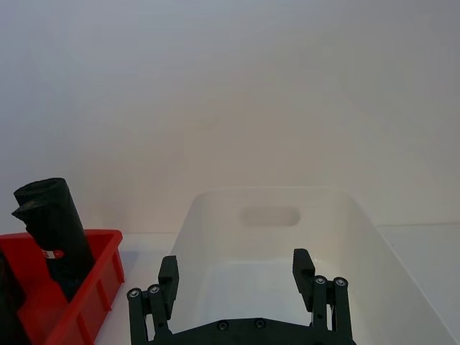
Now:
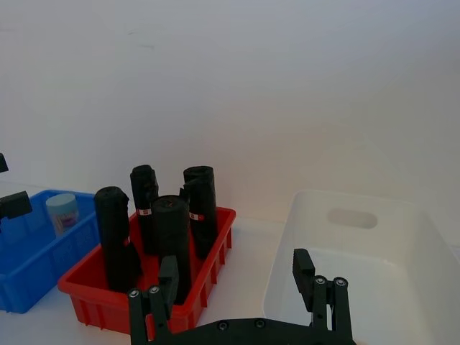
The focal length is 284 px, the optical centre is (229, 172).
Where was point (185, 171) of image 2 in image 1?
[18, 191]
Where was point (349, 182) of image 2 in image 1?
[264, 170]
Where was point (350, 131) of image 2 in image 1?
[255, 107]
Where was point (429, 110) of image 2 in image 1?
[339, 71]
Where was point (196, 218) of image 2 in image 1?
[52, 255]
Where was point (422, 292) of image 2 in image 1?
[362, 299]
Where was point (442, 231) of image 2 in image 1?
[370, 210]
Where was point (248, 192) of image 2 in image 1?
[145, 201]
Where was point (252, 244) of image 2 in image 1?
[154, 270]
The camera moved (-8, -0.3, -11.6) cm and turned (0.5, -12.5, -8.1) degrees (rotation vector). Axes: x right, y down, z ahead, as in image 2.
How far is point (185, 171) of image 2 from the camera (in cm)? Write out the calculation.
Same point in image 1: (18, 191)
Lens distortion: small
Without the rotation = (18, 191) rotated by (-0.5, 12.5, 8.1) degrees = (101, 169)
Disparity in x = 101 − 185 = -84 px
Pixels from centre = 101 − 229 = -128 px
Depth = (focal length × move right − pixels from centre × move ahead) / disparity = (284 × (-8) − (-128) × (-11.6)) / (-84) = (-2272 − 1484.8) / (-84) = -3756.8 / (-84) = 44.7 cm
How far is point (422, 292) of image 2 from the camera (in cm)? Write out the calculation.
Same point in image 1: (362, 299)
Lens distortion: small
Without the rotation = (362, 299) rotated by (-0.5, 12.5, 8.1) degrees = (425, 344)
Disparity in y = 344 − 292 = 52 px
Pixels from centre = 344 − 172 = 172 px
Depth = (focal length × move down − pixels from centre × move ahead) / disparity = (284 × (-0.3) − 172 × (-11.6)) / 52 = (-85.2 − (-1995.2)) / 52 = 1910 / 52 = 36.7 cm
